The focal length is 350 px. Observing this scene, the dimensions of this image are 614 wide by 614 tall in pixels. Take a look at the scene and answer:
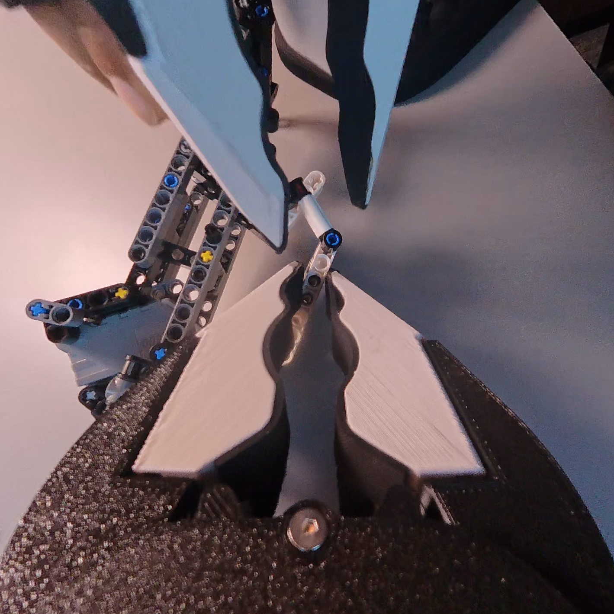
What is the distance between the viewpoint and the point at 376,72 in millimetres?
97

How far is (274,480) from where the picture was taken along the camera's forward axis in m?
0.157

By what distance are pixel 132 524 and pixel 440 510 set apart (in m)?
0.051

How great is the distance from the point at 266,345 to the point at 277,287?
0.098 ft

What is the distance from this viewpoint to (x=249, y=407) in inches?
3.02

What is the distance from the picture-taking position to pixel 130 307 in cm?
14.0

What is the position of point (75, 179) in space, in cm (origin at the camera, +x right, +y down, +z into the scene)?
(-16.8, -9.3, 26.1)

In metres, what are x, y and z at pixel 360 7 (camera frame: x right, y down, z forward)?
(0.014, -0.076, 0.088)

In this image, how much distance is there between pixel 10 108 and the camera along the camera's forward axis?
308mm

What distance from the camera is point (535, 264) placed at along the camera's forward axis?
0.160m

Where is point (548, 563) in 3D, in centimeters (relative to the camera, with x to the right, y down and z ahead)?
(3.6, 3.8, 5.1)

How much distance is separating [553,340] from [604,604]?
126mm

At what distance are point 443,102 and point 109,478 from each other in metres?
0.231

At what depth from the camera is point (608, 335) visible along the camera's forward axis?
0.144m

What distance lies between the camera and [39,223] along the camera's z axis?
25.7cm

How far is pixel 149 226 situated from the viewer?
0.462 feet
